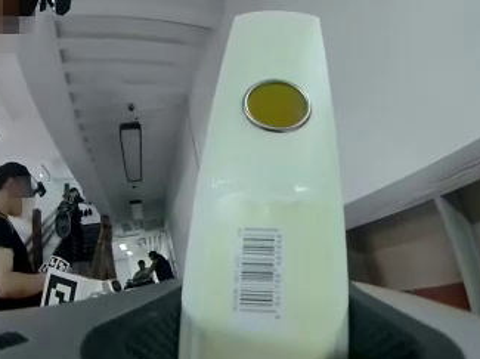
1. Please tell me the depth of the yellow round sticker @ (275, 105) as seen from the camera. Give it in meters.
0.101
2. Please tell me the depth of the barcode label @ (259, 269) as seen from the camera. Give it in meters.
0.077
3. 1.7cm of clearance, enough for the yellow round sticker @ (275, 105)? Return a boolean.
false
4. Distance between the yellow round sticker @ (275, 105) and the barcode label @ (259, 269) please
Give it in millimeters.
71
